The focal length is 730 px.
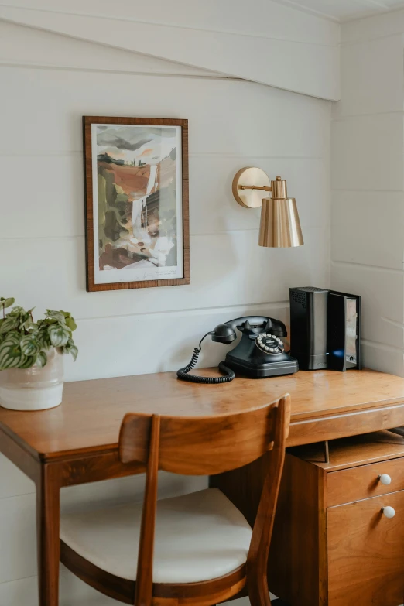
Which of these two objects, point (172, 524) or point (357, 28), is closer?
point (172, 524)

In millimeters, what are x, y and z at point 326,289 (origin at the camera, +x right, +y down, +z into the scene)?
(461, -49, 2711)

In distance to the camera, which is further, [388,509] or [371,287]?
[371,287]

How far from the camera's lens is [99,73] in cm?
237

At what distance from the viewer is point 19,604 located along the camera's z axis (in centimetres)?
241

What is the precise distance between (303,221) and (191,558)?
1411 millimetres

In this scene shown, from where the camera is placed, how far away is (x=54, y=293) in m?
2.38

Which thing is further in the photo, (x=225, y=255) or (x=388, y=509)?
(x=225, y=255)

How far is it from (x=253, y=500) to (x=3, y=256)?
116cm

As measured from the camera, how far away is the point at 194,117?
2.56 meters

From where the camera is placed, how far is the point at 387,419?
2262 mm

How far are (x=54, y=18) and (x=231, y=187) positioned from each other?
0.83 metres

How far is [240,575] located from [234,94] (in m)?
1.62

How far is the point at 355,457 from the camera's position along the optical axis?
2236 mm

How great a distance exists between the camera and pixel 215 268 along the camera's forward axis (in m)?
2.66

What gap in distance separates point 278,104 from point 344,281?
28.3 inches

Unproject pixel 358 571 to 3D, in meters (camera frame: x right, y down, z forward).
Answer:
(0.48, 0.82, 2.23)

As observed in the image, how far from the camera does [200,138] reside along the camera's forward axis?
2.58 meters

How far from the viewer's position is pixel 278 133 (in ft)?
8.93

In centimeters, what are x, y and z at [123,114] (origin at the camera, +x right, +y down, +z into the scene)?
(-26, -62, 243)

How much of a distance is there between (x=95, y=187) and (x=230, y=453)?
1046mm
